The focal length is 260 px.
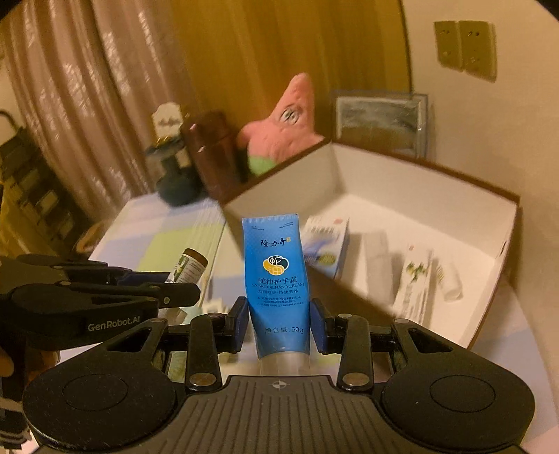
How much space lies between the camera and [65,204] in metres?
1.722

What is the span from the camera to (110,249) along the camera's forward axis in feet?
1.834

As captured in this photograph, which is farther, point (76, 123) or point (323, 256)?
point (76, 123)

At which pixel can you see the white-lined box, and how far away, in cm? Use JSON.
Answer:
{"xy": [419, 185], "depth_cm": 35.0}

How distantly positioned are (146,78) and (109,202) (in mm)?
1032

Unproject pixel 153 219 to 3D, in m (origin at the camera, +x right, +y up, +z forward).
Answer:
(-0.314, 0.058, 0.607)

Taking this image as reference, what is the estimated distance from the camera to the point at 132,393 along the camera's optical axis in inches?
1.83

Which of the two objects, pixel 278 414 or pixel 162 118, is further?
pixel 162 118

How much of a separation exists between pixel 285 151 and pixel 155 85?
48.96 inches

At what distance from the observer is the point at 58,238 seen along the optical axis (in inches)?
62.96

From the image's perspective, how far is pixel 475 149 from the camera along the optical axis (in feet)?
1.043

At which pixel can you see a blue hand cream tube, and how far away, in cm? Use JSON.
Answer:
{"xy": [278, 279], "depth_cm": 15.2}

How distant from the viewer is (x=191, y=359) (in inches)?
2.59

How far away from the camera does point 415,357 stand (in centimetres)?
6.2

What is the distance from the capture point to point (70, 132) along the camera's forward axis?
4.286ft

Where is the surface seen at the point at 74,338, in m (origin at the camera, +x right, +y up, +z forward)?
(-0.092, -0.043, 0.085)

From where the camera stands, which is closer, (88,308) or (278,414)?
(278,414)

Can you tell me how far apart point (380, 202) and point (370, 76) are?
0.307 meters

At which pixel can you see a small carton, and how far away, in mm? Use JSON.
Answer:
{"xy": [327, 250], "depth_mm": 346}

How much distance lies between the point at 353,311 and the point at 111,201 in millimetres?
2079
